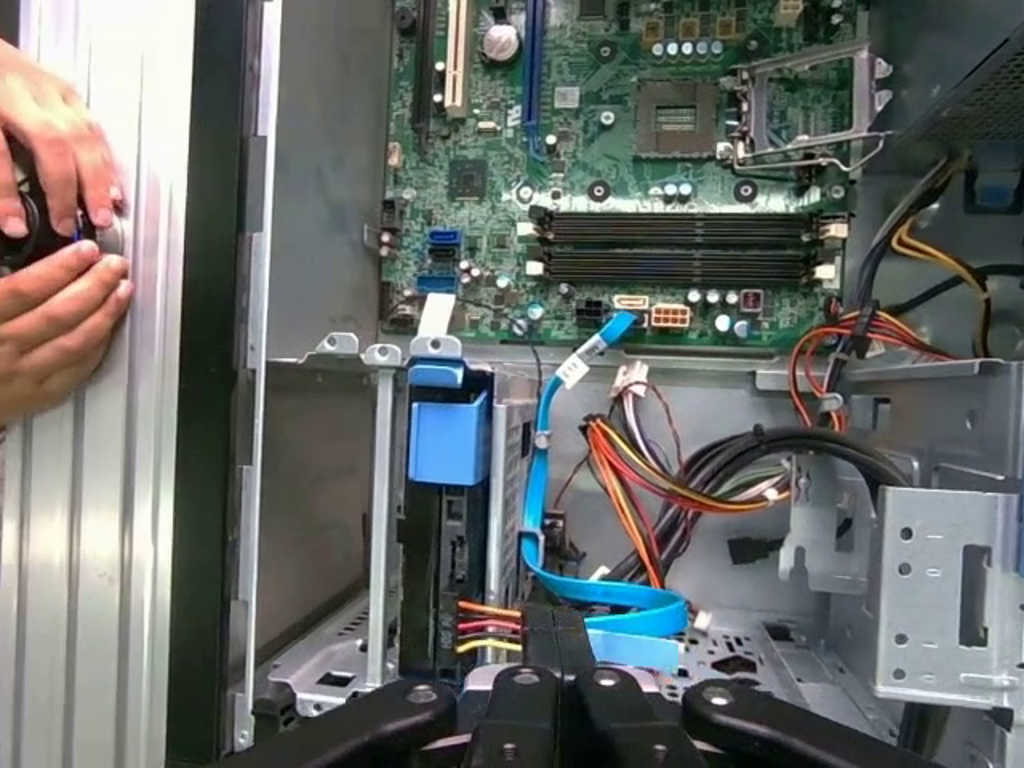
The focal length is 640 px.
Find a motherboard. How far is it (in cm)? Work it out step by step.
Position in the image: (599, 159)
Edges: (388, 164), (852, 177)
Size in pixels = √((852 - 388)² + (177 - 164)²) = 464 px
Actual size ≈ 24.3 cm
Depth = focal length · actual size / size in pixels = 640 · 24.3 / 464 = 33.5 cm
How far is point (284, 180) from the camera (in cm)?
26.3
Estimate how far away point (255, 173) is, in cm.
20.7
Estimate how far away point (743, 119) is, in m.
0.320
